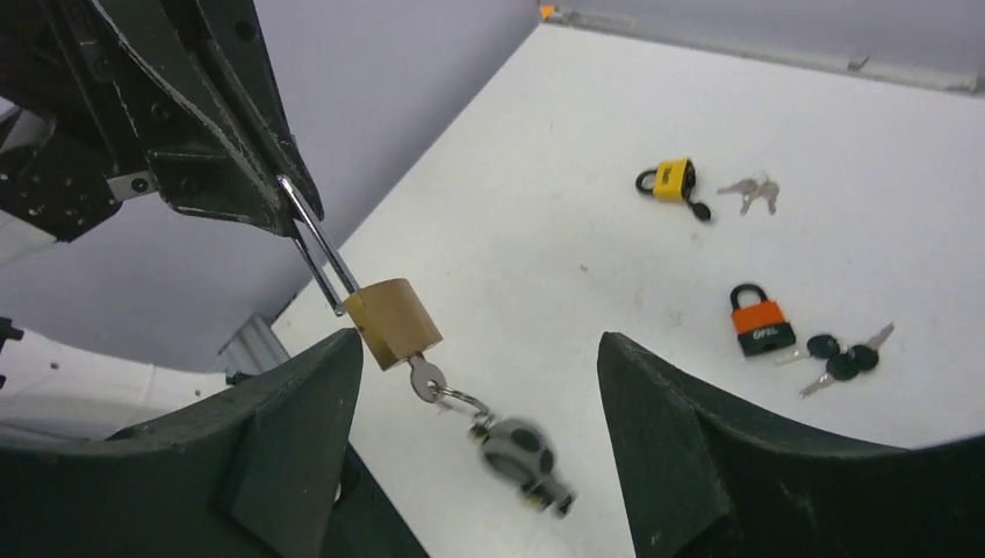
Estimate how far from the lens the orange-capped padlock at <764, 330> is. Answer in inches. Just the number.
17.9

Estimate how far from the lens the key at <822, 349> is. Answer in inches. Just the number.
17.4

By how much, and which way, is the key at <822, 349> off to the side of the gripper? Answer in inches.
11.8 to the right

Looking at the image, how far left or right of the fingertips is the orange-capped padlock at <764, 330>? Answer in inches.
10.0 to the right

